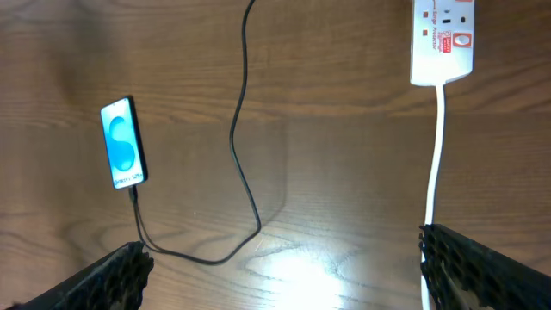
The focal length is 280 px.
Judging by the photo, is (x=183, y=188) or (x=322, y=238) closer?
(x=322, y=238)

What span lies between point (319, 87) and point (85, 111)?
45.8cm

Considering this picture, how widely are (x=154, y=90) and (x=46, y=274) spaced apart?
17.81 inches

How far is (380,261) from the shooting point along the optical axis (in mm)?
369

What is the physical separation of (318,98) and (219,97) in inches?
6.26

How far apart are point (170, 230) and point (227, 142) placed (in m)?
0.184

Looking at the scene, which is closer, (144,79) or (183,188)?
(183,188)

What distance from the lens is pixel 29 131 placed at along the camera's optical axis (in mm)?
595

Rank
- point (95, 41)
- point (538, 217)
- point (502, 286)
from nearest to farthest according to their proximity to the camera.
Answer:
point (502, 286), point (538, 217), point (95, 41)

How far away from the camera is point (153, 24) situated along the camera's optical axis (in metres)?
0.494

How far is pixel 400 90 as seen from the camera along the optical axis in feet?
1.194

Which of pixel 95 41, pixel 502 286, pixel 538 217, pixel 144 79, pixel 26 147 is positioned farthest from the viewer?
pixel 26 147

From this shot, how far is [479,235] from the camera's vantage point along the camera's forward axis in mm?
332

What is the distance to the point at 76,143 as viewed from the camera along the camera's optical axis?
0.551m

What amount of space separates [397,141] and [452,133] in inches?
2.52

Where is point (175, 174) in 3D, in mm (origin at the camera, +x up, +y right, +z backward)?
(-35, -166, -474)

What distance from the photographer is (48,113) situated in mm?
577

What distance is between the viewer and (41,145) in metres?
0.583

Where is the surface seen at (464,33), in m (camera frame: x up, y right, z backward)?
(0.140, 0.223, -0.321)

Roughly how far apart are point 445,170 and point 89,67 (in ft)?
2.081

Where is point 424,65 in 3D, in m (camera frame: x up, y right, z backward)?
(0.105, 0.183, -0.334)

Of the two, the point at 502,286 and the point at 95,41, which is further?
the point at 95,41

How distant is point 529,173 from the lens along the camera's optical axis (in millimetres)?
318
